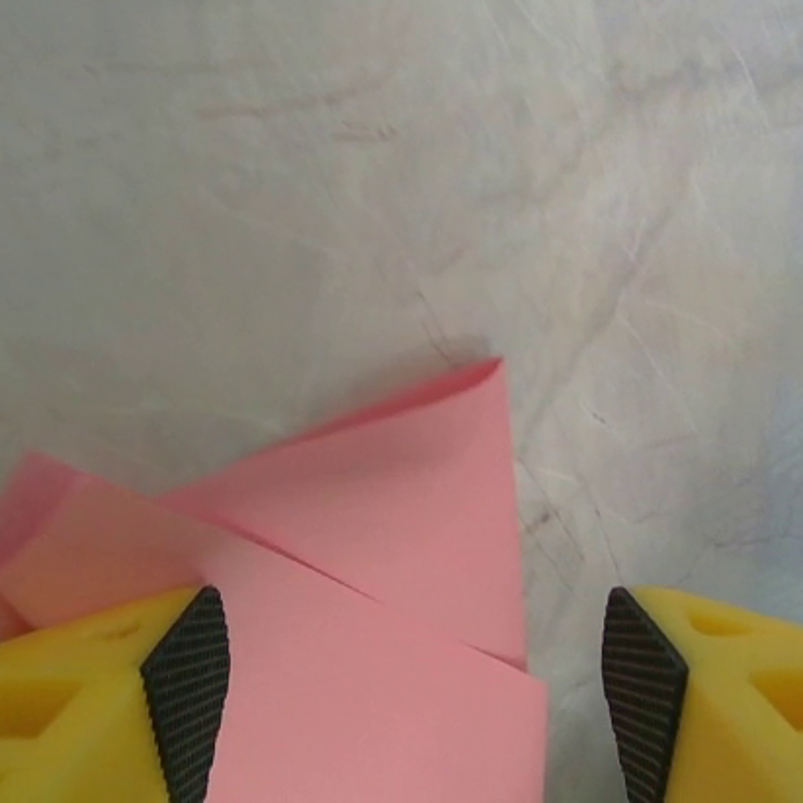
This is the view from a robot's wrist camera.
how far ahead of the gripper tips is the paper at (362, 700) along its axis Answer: approx. 14 millimeters
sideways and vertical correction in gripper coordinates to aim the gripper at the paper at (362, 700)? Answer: left by 7 millimeters and down by 30 millimeters
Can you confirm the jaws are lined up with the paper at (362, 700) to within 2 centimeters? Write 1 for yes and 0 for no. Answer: 0
